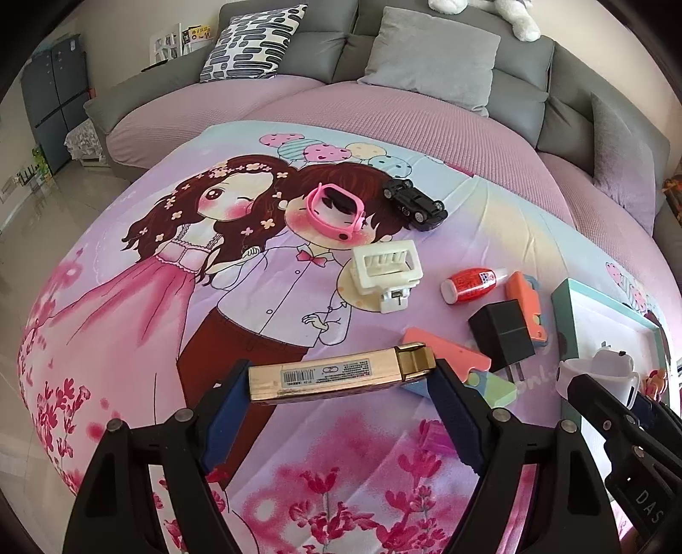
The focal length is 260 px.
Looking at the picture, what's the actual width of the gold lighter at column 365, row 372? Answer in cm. around 1.6 cm
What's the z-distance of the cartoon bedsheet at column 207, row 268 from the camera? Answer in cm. around 20.5 cm
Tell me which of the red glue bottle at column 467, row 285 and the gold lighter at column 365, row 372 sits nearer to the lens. the gold lighter
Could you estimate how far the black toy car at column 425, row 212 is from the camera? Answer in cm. around 22.9 cm
